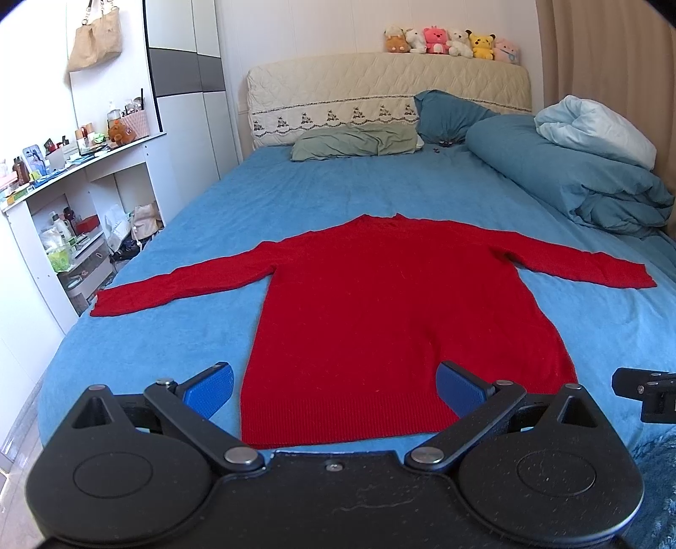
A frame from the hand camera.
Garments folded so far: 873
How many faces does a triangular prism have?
A triangular prism has five faces.
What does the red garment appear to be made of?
It appears to be made of a soft knitted fabric.
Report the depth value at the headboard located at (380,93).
1.557 metres
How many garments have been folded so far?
So far, 873 garments have been folded.
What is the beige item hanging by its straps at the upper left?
It is a handbag.
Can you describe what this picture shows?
A red long-sleeved sweater is spread out on a blue-covered bed in a bedroom, with a black two-fingered gripper in the foreground and a cluttered white desk to the left.
